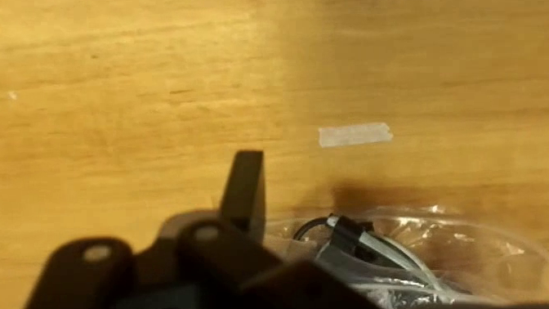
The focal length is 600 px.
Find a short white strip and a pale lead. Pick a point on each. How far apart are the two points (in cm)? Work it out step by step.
Short white strip: pixel (355, 134), depth ≈ 33.2 cm
Pale lead: pixel (408, 257), depth ≈ 33.3 cm
Offset in the image plane ≈ 7.4 cm
Depth offset = 33.3 − 33.2 = 0.1 cm
Distance = √(offset in the image plane² + depth offset²) = √(7.4² + 0.1²) = 7.4 cm
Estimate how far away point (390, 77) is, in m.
0.313
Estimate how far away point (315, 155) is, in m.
0.340
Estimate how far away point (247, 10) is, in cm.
29.8
